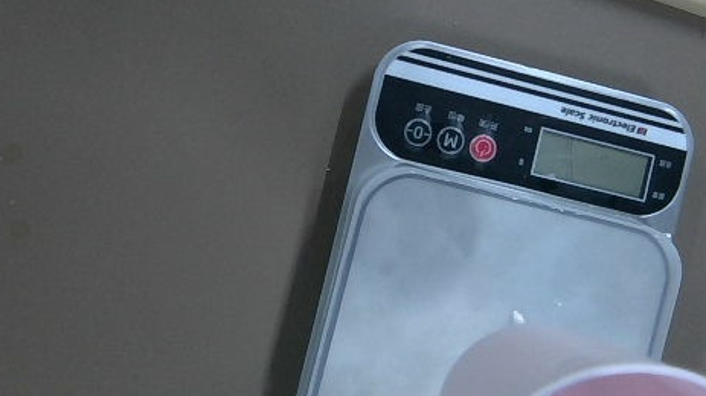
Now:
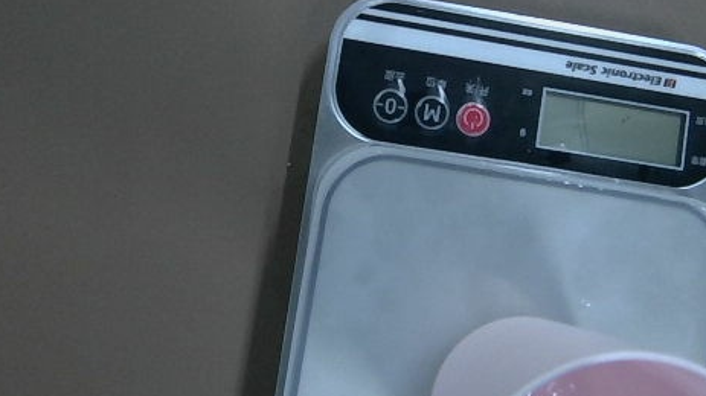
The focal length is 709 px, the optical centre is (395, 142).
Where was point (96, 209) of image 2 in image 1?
[168, 194]
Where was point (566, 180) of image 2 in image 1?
[552, 204]
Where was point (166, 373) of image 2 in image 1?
[216, 330]
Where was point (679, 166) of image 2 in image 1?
[642, 199]
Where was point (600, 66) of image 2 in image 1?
[587, 113]
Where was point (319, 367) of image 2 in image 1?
[347, 336]
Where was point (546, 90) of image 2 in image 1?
[543, 129]
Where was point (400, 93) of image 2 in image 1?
[426, 123]
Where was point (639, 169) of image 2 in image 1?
[610, 199]
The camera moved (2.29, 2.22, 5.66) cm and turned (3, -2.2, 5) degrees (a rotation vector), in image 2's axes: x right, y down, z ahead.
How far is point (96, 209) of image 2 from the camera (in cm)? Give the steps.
In image 1: (168, 194)
Lens distortion: small
With the camera's turn undone = (168, 194) rotated by (-3, 2.2, -5) degrees = (203, 249)
Parallax in x = 203 - 96 = 107 px
Pixels from centre = 203 - 395 = -192 px
Depth = (focal length * move right - pixels from centre * move ahead) / parallax = (709 * 2.29 - (-192) * 5.66) / 107 = (1623.61 - (-1086.72)) / 107 = 2710.33 / 107 = 25.3 cm
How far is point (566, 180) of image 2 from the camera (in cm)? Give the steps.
In image 1: (552, 204)
Lens distortion: small
With the camera's turn undone = (552, 204) rotated by (-3, 2.2, -5) degrees = (588, 227)
Parallax in y = 227 - 180 = 47 px
Pixels from centre = 227 - 142 = 85 px
Depth = (focal length * move down - pixels from centre * move ahead) / parallax = (709 * 2.22 - 85 * 5.66) / 47 = (1573.98 - 481.1) / 47 = 1092.88 / 47 = 23.3 cm
